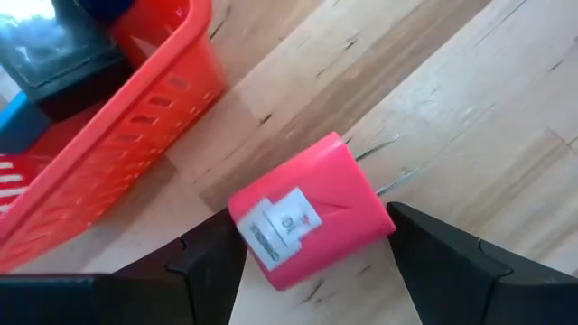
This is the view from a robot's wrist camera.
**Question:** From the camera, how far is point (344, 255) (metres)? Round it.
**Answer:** 0.08 m

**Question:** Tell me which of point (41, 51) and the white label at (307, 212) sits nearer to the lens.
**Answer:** the white label at (307, 212)

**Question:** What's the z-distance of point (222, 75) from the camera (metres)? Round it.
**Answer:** 0.10 m

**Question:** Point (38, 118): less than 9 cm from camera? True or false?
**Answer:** false

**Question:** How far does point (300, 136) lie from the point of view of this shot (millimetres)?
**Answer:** 107 mm

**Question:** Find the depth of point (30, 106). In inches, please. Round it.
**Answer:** 4 in

